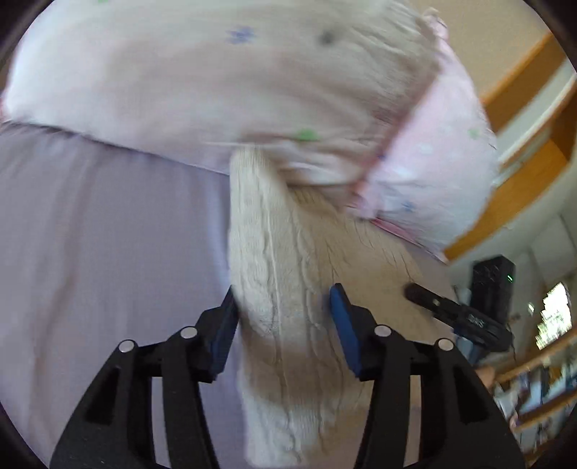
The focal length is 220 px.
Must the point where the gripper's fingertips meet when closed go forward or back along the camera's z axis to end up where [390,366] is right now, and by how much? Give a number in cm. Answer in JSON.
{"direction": "back", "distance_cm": 7.2}

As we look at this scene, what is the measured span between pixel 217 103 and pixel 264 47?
0.062 metres

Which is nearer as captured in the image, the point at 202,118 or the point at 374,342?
the point at 374,342

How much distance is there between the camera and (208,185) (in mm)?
199

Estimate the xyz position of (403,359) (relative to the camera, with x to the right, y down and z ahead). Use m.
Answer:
(0.040, 0.042, 0.060)

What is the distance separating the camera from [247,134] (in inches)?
7.23

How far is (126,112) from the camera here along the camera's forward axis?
12.7cm

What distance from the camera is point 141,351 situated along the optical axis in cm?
6.5

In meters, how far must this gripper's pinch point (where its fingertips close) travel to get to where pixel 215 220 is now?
0.096

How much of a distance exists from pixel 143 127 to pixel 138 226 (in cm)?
8.8

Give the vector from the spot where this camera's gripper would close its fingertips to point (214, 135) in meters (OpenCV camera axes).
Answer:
(-0.065, -0.125, 0.044)

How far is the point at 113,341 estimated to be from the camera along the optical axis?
92 mm

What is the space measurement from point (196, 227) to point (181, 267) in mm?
38

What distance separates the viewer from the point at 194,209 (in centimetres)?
17.7

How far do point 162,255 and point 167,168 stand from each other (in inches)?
3.47

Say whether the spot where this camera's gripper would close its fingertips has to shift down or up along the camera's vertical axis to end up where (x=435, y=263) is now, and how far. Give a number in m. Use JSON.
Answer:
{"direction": "down", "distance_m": 0.038}

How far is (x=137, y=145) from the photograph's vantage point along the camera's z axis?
0.161 m

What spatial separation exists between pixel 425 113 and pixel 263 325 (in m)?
0.370

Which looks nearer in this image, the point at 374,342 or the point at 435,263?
the point at 374,342

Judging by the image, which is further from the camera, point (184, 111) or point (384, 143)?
point (384, 143)

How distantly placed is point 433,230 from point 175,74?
19.88 inches

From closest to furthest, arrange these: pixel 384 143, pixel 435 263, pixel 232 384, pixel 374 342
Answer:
pixel 374 342, pixel 232 384, pixel 384 143, pixel 435 263

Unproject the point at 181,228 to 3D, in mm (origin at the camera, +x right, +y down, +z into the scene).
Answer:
(-84, -7, 162)

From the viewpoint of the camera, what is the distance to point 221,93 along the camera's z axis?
147mm

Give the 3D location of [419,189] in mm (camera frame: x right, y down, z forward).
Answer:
(217, -79, 312)

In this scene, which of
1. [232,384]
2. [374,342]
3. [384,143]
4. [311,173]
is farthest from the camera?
[384,143]

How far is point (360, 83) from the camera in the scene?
183mm
